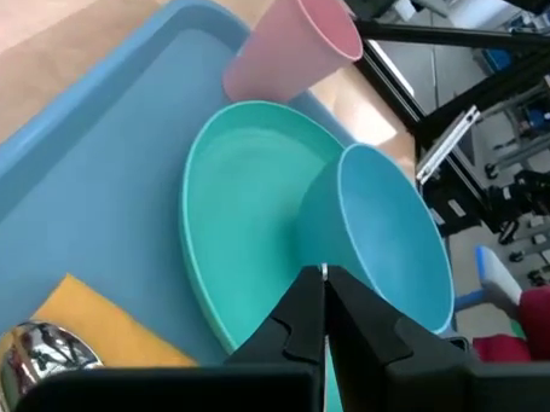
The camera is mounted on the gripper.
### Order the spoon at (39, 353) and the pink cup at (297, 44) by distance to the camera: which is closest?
spoon

